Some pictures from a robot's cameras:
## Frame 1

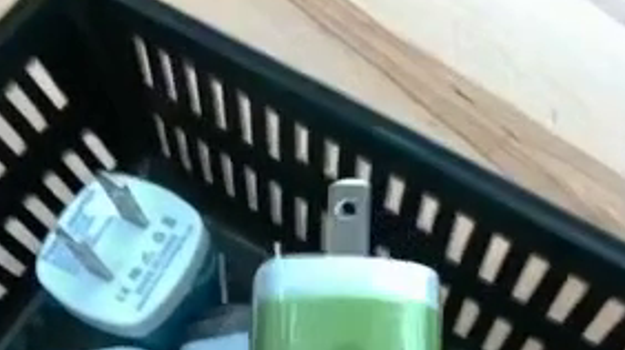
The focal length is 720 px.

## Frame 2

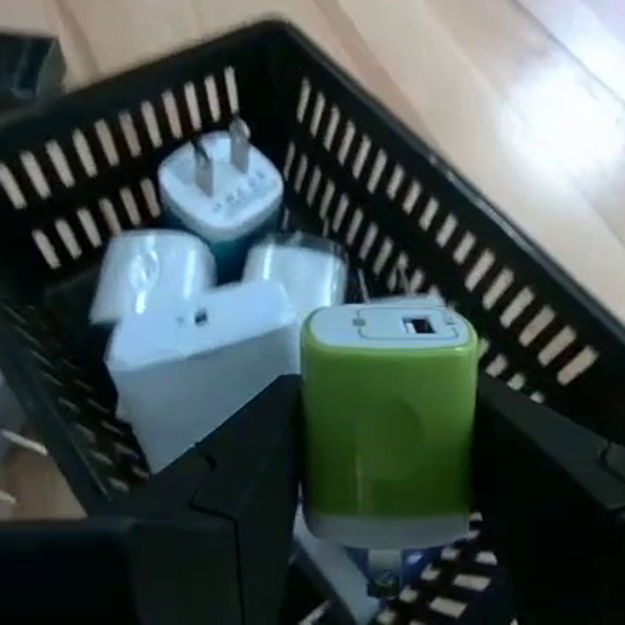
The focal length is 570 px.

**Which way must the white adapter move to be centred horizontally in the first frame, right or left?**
right

